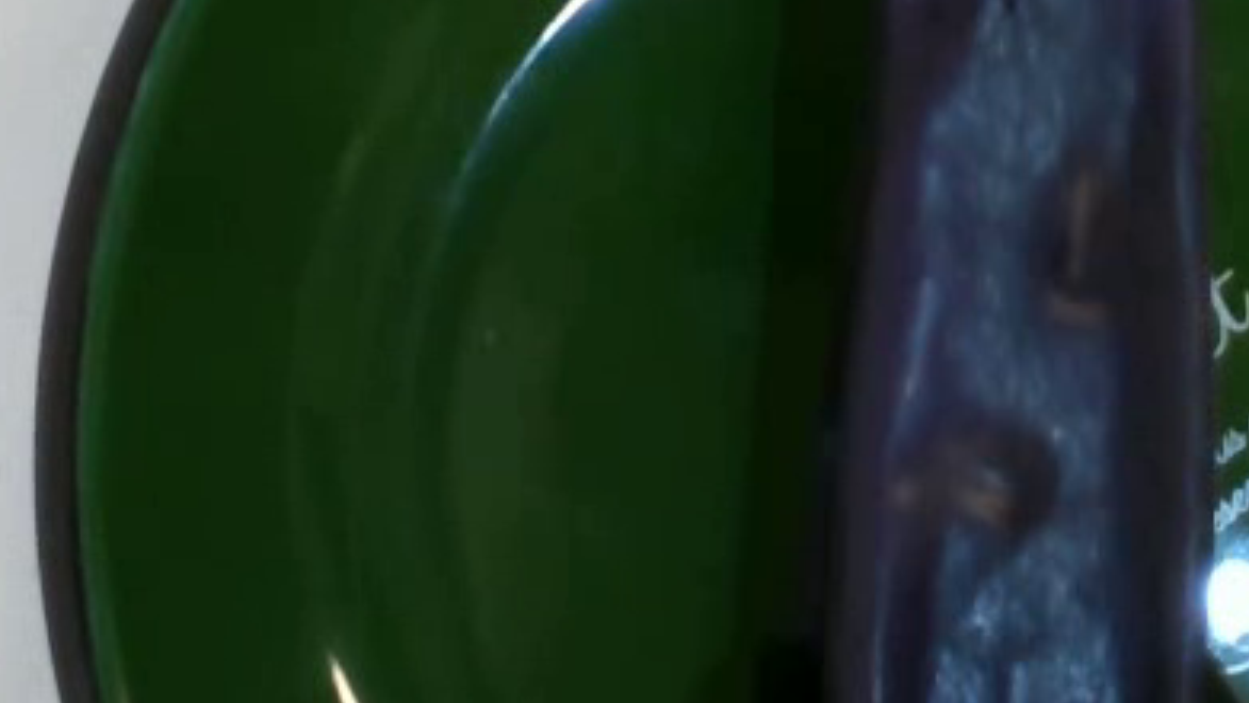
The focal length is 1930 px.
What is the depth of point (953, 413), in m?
0.156
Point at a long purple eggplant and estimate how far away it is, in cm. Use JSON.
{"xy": [1026, 372], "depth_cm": 15.6}
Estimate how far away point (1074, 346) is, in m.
0.156
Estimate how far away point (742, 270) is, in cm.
22.3
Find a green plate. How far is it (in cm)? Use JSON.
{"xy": [461, 407], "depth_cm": 22.0}
